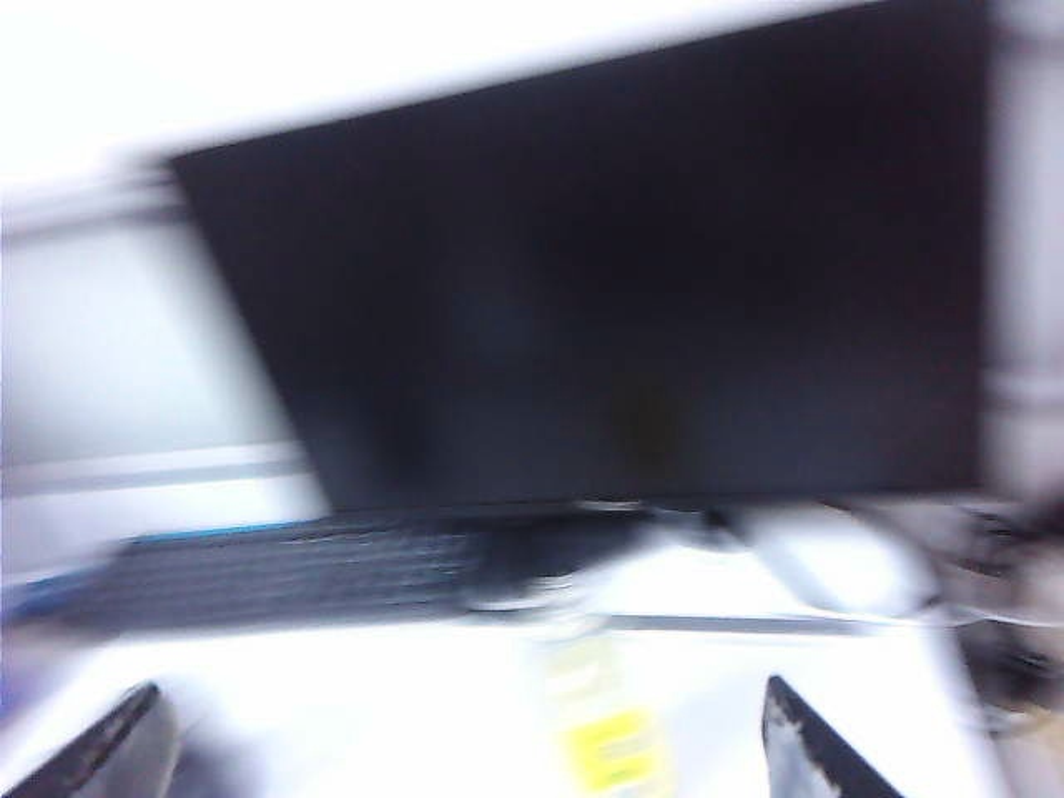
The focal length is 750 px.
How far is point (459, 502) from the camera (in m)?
0.624
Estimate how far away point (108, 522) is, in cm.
85.6
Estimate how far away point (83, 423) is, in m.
0.808
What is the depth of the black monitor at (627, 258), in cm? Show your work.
Real span ≈ 48.6 cm
Edges: (227, 278), (981, 242)
Span in pixels = √((981 − 227)² + (278 − 242)²) = 755 px
Distance = focal length × real span / span in pixels = 750 × 48.6 / 755 = 48.3 cm
